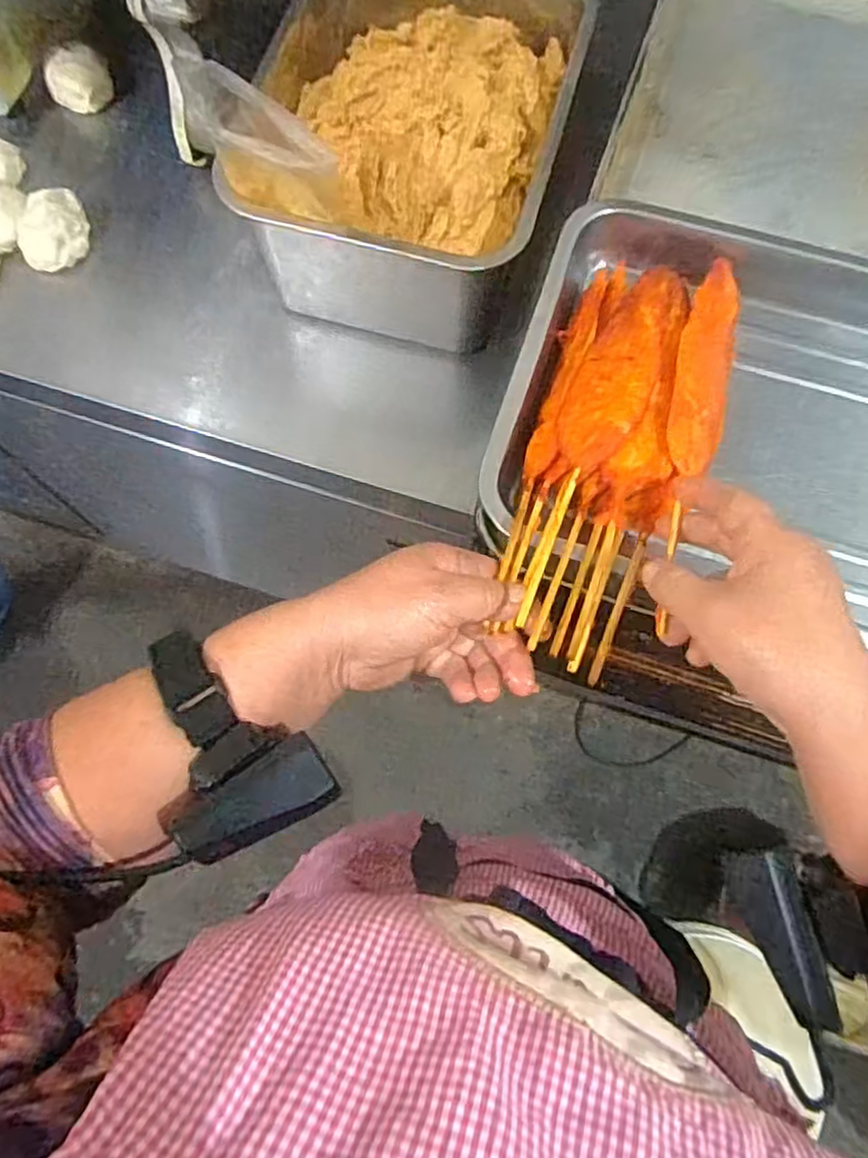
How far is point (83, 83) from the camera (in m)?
0.744
